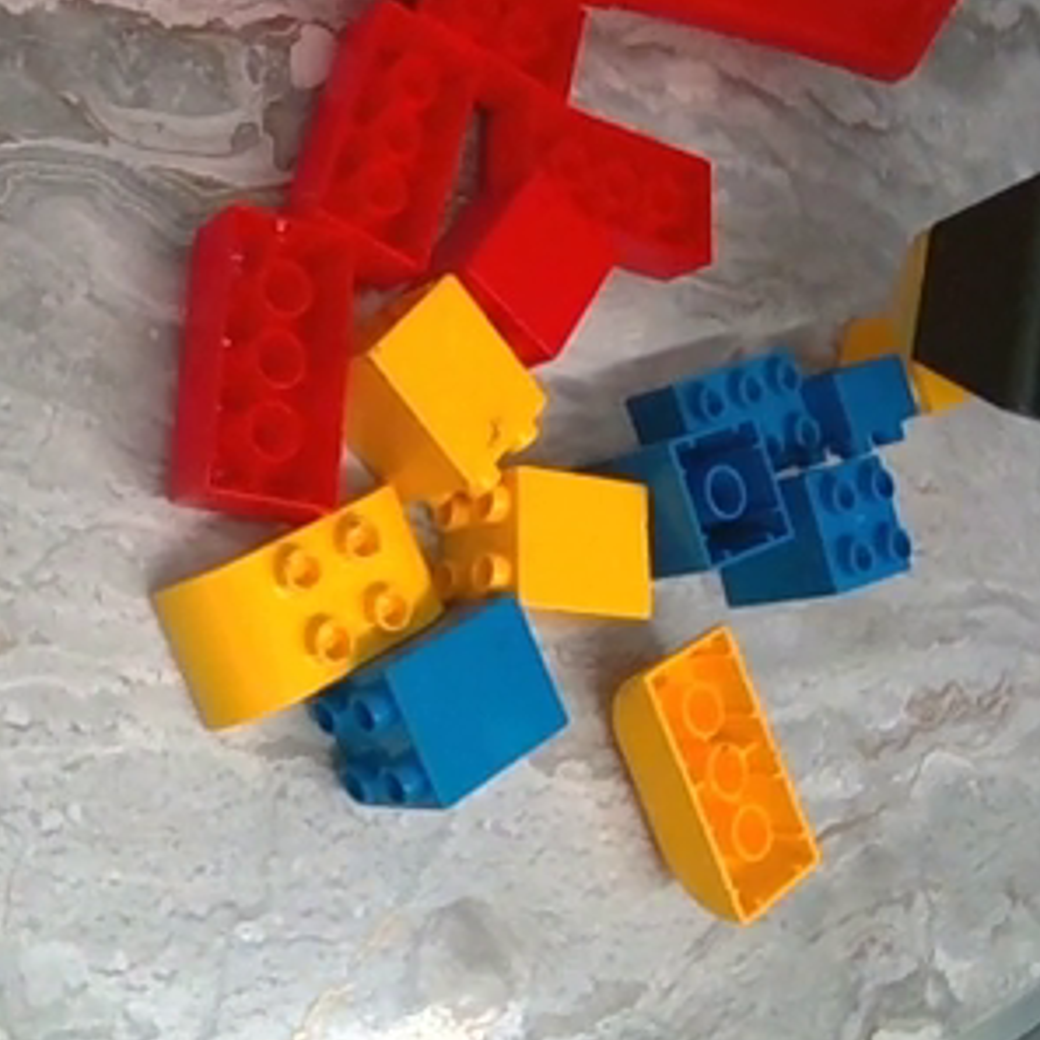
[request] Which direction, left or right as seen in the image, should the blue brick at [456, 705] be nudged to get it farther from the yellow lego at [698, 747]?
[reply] left
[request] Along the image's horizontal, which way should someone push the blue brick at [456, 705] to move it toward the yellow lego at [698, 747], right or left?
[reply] right
